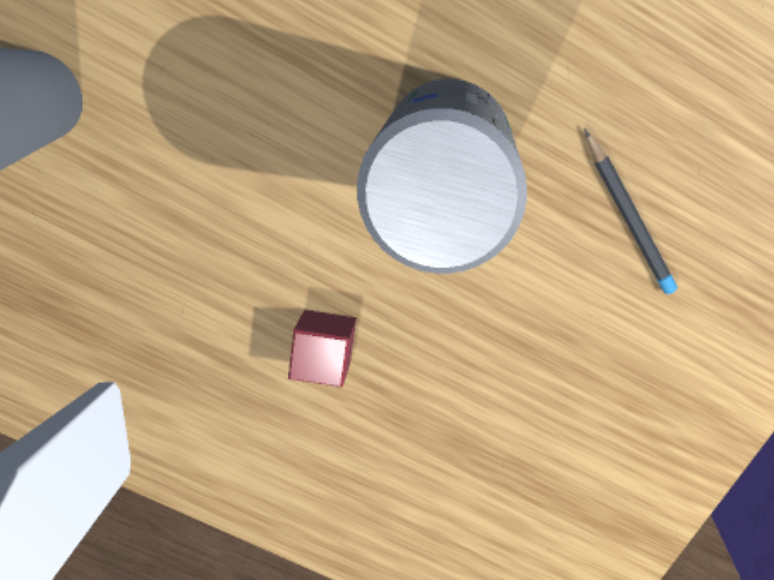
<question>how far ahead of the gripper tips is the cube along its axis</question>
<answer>approximately 0.279 metres</answer>
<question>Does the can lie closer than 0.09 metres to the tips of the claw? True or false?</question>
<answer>false</answer>
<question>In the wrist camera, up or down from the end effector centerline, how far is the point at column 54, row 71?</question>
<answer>up by 0.031 metres</answer>
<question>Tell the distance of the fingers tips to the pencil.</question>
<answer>approximately 0.317 metres</answer>
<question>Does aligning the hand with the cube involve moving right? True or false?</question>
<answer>false</answer>
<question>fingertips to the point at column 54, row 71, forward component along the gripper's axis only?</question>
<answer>approximately 0.286 metres</answer>
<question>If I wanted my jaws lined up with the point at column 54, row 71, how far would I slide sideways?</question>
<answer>left by 0.210 metres</answer>
